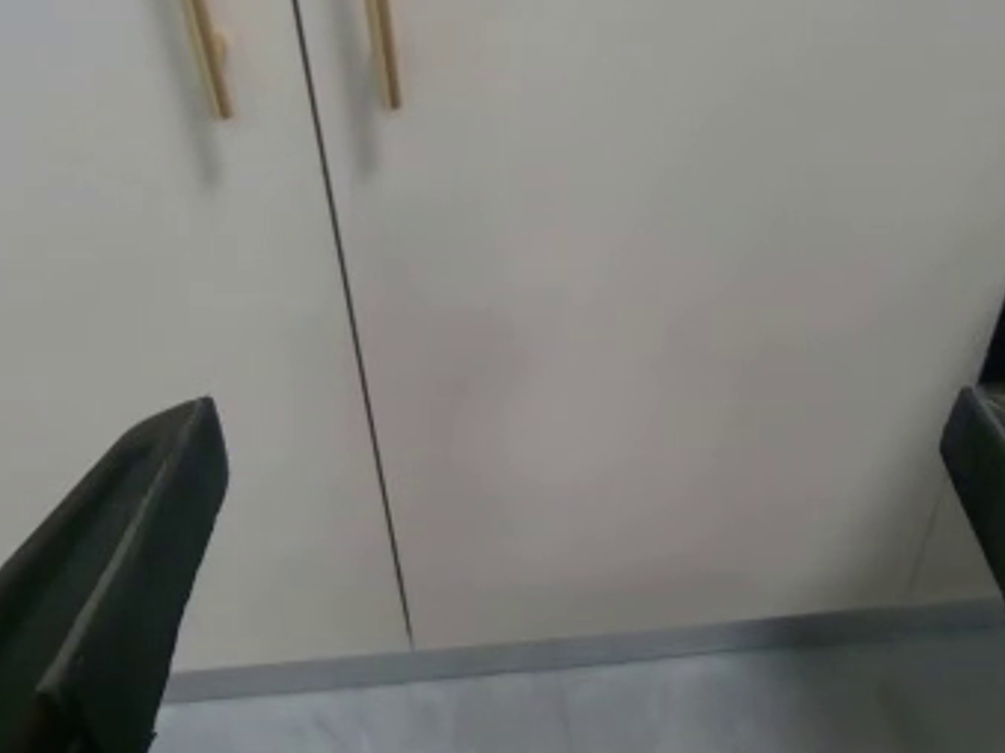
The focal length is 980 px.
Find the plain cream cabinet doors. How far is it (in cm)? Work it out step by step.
Pixel: (701, 280)
Edges: (354, 286), (1003, 286)
Span in the image = 1003 − 354 = 649 px
True span ≈ 39.0 cm
Depth = focal length × true span / span in the image = 980 × 39.0 / 649 = 58.9 cm
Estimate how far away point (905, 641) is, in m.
0.88
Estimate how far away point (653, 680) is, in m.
0.86
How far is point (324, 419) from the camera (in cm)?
60.4
